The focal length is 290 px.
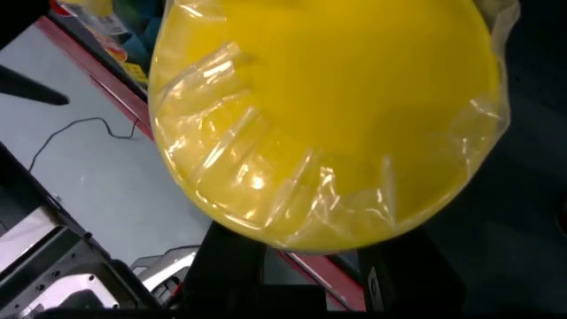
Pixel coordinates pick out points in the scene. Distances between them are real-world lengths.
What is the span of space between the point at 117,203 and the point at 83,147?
377mm

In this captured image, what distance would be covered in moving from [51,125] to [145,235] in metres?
0.853

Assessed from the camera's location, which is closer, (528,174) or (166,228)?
(528,174)

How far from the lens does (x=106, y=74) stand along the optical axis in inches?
16.99

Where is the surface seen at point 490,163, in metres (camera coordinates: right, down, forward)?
(0.226, 0.002, 0.315)

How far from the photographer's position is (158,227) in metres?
1.294

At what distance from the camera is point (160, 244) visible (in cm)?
127.0

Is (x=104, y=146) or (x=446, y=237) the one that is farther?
(x=104, y=146)

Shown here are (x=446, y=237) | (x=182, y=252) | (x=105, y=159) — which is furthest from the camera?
(x=105, y=159)

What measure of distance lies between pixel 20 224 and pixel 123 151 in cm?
105.7

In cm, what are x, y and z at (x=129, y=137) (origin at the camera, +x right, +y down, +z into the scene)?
(-75.2, -11.8, 144.2)

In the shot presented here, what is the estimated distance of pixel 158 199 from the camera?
4.358 ft

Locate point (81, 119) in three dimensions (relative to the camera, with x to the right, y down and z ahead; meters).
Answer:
(-1.054, -0.224, 1.526)

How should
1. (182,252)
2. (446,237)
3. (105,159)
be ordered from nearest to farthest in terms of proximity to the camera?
(446,237) < (182,252) < (105,159)

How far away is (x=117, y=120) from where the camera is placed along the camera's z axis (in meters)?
1.483

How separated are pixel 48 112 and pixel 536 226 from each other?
2.018 meters

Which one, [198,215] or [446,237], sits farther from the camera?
[198,215]

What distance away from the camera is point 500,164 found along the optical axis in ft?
1.028

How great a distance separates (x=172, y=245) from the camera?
1.262 m

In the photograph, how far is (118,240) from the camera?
1306mm

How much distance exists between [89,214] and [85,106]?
1.922 ft

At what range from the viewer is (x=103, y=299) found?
0.413 metres

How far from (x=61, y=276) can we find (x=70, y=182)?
4.021ft
